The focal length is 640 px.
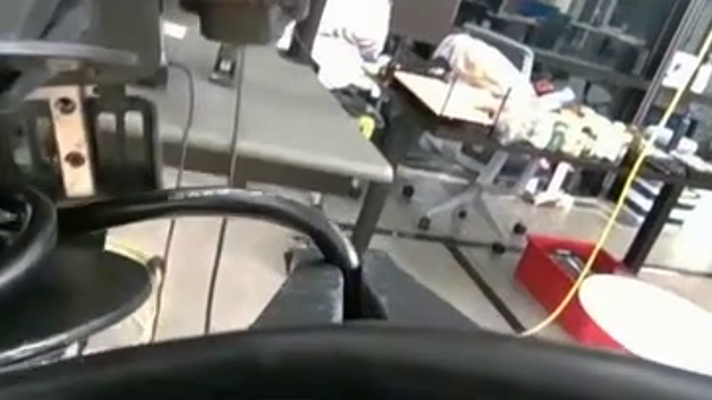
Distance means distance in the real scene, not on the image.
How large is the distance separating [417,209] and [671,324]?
1.980 metres

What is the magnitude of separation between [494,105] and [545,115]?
0.172 meters

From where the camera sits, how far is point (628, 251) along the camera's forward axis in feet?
10.899

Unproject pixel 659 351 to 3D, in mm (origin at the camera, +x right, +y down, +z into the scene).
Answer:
(625, 313, 1402)

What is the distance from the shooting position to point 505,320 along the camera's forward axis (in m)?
2.701

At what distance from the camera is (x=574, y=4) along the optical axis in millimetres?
3829

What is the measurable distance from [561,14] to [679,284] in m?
1.639

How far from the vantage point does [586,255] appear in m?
3.122

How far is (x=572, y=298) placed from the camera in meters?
2.744

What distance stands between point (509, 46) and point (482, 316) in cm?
114.7

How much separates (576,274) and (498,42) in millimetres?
1059

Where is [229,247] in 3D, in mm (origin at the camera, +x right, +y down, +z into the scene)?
(-501, 186, 2491)

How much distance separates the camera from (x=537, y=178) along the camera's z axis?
12.687ft

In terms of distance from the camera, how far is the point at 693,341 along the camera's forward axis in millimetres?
1488

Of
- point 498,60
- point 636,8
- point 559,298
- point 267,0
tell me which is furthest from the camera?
point 636,8

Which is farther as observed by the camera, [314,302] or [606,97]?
[606,97]

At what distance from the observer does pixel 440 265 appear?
2.986 m

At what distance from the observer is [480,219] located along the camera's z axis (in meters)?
3.563

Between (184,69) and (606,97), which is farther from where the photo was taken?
(606,97)

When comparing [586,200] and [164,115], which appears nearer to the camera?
[164,115]

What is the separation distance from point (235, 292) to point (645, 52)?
312.8 cm

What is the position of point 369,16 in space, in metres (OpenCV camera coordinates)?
(0.063, -0.890, 3.063)

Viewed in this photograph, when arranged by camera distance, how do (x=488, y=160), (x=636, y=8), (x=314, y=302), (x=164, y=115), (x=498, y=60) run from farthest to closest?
1. (x=636, y=8)
2. (x=488, y=160)
3. (x=498, y=60)
4. (x=164, y=115)
5. (x=314, y=302)
